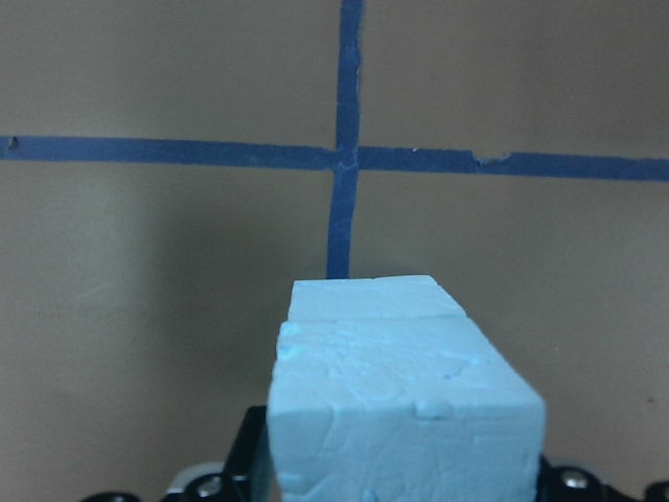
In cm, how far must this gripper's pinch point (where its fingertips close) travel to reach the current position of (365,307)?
4.0

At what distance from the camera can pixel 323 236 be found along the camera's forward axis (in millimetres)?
212

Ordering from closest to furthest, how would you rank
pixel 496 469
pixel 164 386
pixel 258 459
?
1. pixel 496 469
2. pixel 258 459
3. pixel 164 386

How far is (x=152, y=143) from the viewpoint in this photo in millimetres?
202

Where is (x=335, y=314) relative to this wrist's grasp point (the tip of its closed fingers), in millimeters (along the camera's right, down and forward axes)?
(-13, -36, 6)

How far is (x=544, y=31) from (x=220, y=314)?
0.600ft

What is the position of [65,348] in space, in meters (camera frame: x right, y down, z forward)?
(-0.123, 0.044, 0.217)

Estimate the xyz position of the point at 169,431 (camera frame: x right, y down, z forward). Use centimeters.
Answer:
(-7.9, 8.5, 22.7)

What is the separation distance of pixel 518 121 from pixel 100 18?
17.6cm

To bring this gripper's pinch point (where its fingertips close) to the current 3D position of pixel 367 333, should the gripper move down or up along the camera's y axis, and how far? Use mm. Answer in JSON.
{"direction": "up", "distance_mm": 33}

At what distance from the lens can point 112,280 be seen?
8.36 inches

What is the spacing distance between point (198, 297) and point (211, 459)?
80mm

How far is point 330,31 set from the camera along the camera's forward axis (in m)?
0.196

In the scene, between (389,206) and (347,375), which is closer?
(347,375)

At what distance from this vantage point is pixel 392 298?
7.17 inches

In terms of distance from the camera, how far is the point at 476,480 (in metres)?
0.114

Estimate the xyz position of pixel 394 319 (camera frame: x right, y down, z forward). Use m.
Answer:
(0.018, 0.023, 0.159)

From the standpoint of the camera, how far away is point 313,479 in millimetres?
113

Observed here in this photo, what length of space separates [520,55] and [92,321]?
0.712 ft

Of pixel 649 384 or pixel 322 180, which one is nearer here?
pixel 322 180

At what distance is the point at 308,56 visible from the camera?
19.8 cm

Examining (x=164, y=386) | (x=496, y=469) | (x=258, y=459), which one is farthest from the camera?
(x=164, y=386)

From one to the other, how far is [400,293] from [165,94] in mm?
125

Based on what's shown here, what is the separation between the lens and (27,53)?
19.4 centimetres

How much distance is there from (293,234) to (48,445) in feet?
0.501

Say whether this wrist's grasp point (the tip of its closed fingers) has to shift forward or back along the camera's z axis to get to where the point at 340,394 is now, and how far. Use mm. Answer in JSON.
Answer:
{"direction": "back", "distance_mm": 47}

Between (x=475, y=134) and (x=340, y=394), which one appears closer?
(x=340, y=394)
